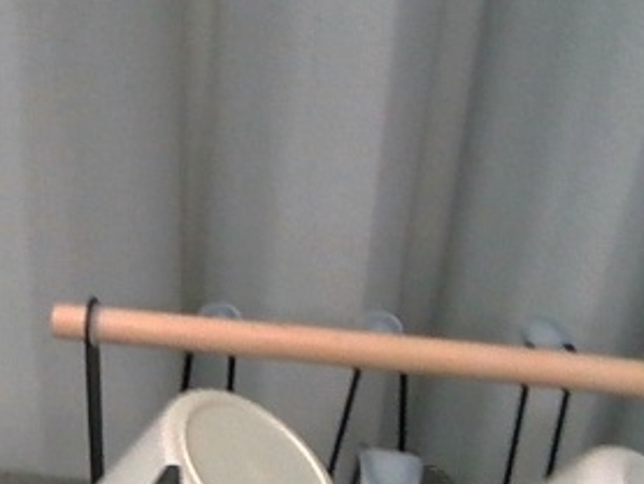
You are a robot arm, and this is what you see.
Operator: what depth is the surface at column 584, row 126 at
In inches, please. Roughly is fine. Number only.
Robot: 17
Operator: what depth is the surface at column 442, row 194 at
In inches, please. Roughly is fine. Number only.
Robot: 19
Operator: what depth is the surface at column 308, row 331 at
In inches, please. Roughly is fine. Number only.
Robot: 13
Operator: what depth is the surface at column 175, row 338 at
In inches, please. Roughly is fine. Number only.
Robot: 13
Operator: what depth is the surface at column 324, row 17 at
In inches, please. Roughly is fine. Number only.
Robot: 16
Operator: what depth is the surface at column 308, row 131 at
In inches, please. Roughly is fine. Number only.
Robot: 17
